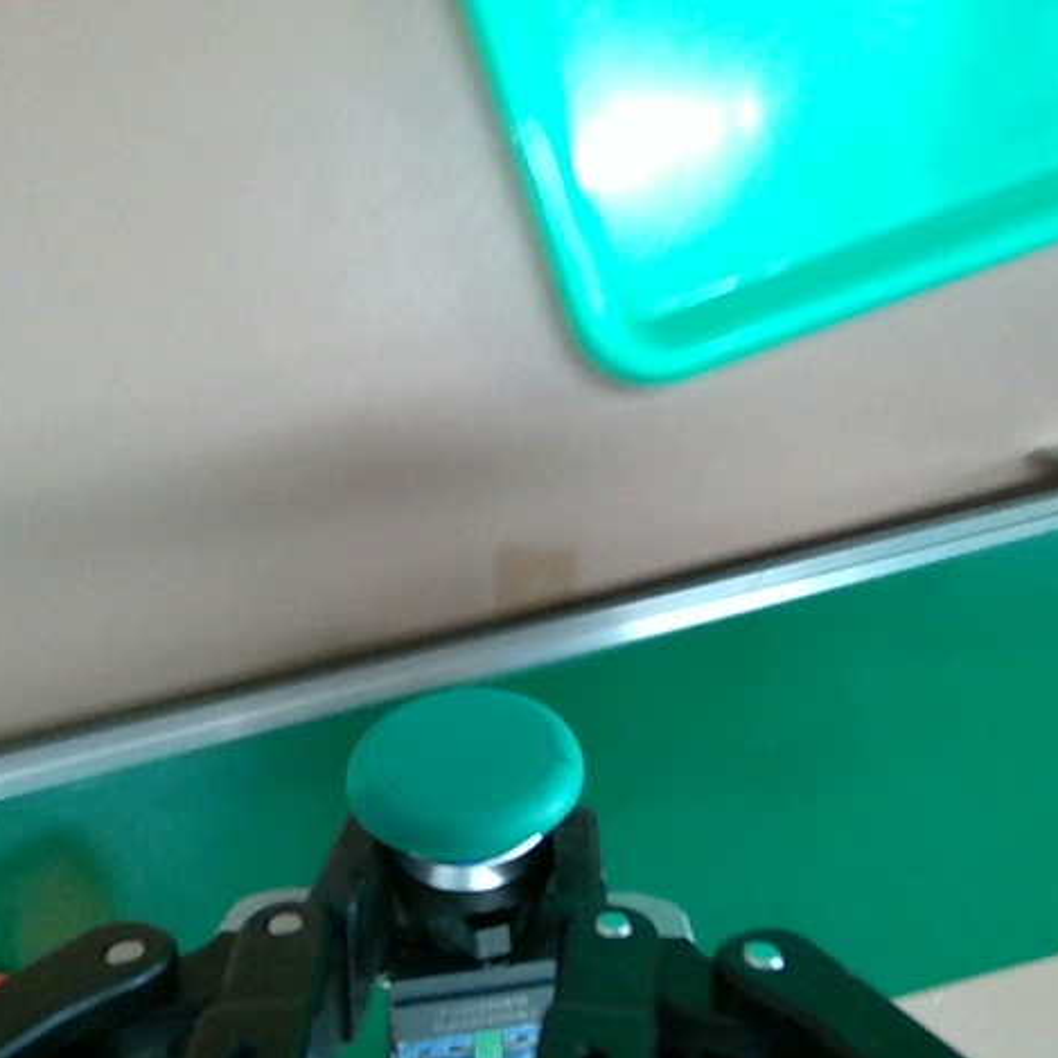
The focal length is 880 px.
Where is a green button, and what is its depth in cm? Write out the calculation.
Pixel: (465, 772)
Opposite edges: (348, 776), (583, 776)
Span in pixels = 583 - 348 = 235 px
Actual span: about 3.8 cm
Distance from the camera = focal length * actual span / span in pixels = 880 * 3.8 / 235 = 14.2 cm
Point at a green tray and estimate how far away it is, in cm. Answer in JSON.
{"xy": [756, 170], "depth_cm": 28.5}
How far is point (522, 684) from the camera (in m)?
0.250
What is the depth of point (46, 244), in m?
0.274
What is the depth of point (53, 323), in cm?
28.0
